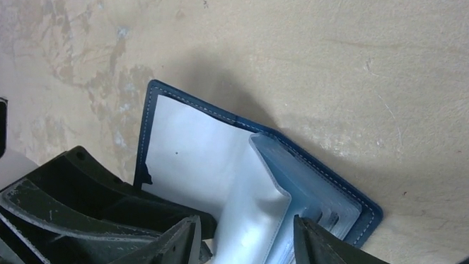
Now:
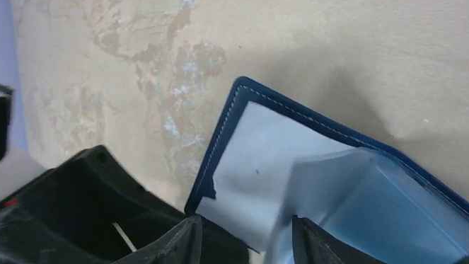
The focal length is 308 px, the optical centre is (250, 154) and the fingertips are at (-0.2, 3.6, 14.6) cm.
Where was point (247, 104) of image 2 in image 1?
[158, 97]
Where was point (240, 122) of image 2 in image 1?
[155, 113]
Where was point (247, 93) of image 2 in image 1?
[158, 92]
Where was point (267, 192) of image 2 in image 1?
[185, 168]
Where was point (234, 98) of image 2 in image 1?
[150, 96]
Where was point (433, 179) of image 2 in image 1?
[300, 149]
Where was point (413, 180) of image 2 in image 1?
[286, 151]
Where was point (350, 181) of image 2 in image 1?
[240, 154]
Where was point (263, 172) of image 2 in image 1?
[180, 153]
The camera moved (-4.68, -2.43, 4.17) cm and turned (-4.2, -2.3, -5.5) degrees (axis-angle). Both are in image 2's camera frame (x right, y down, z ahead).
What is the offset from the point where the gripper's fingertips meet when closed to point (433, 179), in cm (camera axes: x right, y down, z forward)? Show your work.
Match in image 1: (300, 149)
Lens distortion: small
Without the rotation = (300, 149) rotated by (4.2, 2.3, 5.5) degrees = (314, 132)
Disparity in x = 314 - 433 = -119 px
Pixels from centre = 314 - 250 = 64 px
Depth = (focal length * move right - pixels from centre * move ahead) / disparity = (308 * (-4.68) - 64 * 4.17) / (-119) = (-1441.44 - 266.88) / (-119) = -1708.32 / (-119) = 14.4 cm
Right of the camera = (x - centre x) * depth / focal length = (433 - 250) * 14.4 / 308 = 8.6 cm
Down from the camera = (y - centre y) * depth / focal length = (179 - 154) * 14.4 / 308 = 1.2 cm
Offset = (right, down, depth) - fingertips = (8.6, 1.2, 14.4) - (-0.2, 3.6, 14.6) = (8.8, -2.4, -0.2) cm
Between the fingers? no
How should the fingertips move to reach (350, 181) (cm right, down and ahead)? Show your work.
Match in image 1: (240, 154)
Lens distortion: small
Without the rotation = (240, 154) rotated by (4.2, 2.3, 5.5) degrees = (253, 131)
Disparity in x = 253 - 350 = -97 px
Pixels from centre = 253 - 250 = 3 px
Depth = (focal length * move right - pixels from centre * move ahead) / disparity = (308 * (-4.68) - 3 * 4.17) / (-97) = (-1441.44 - 12.51) / (-97) = -1453.95 / (-97) = 15.0 cm
Right of the camera = (x - centre x) * depth / focal length = (350 - 250) * 15.0 / 308 = 4.9 cm
Down from the camera = (y - centre y) * depth / focal length = (181 - 154) * 15.0 / 308 = 1.3 cm
Offset = (right, down, depth) - fingertips = (4.9, 1.3, 15.0) - (-0.2, 3.6, 14.6) = (5.1, -2.3, 0.4) cm
Between the fingers? no
